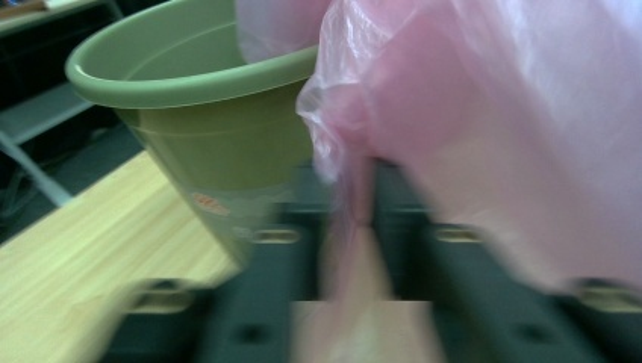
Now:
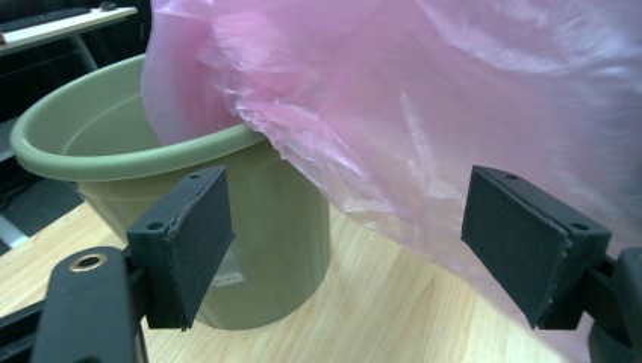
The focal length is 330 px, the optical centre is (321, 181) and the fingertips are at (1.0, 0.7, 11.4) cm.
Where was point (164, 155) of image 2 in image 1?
[250, 72]
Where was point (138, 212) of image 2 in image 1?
[201, 151]
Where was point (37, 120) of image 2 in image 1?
[97, 49]
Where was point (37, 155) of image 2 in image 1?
[94, 82]
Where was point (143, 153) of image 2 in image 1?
[223, 72]
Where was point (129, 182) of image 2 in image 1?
[195, 112]
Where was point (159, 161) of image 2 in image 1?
[242, 80]
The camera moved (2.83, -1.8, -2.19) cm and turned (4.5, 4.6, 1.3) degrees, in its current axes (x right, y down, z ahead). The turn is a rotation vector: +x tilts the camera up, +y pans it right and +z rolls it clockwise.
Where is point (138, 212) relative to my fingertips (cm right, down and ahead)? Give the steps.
Same point in image 1: (201, 151)
Lens distortion: small
Without the rotation = (201, 151) rotated by (-4.5, -4.6, -1.3) degrees = (170, 180)
Parallax in x = 170 - 138 = 32 px
Pixels from centre = 170 - 321 = -151 px
Depth = (focal length * move right - pixels from centre * move ahead) / parallax = (330 * 2.83 - (-151) * (-2.19)) / 32 = (933.9 - 330.69) / 32 = 603.21 / 32 = 18.9 cm
Right of the camera = (x - centre x) * depth / focal length = (138 - 321) * 18.9 / 330 = -10.5 cm
Down from the camera = (y - centre y) * depth / focal length = (212 - 181) * 18.9 / 330 = 1.8 cm
Offset = (right, down, depth) - fingertips = (-10.5, 1.8, 18.9) - (1.0, 0.7, 11.4) = (-11.5, 1.1, 7.5) cm
Between the fingers? no
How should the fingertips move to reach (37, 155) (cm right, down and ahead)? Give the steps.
Same point in image 1: (94, 82)
Lens distortion: small
Without the rotation = (94, 82) rotated by (-4.5, -4.6, -1.3) degrees = (56, 110)
Parallax in y = 110 - 155 = -45 px
Pixels from centre = 110 - 181 = -71 px
Depth = (focal length * move down - pixels from centre * move ahead) / parallax = (330 * (-1.8) - (-71) * (-2.19)) / (-45) = (-594 - 155.49) / (-45) = -749.49 / (-45) = 16.7 cm
Right of the camera ≈ -14.6 cm
Down from the camera ≈ -1.4 cm
Offset = (right, down, depth) - fingertips = (-14.6, -1.4, 16.7) - (1.0, 0.7, 11.4) = (-15.6, -2.1, 5.3) cm
Between the fingers? no
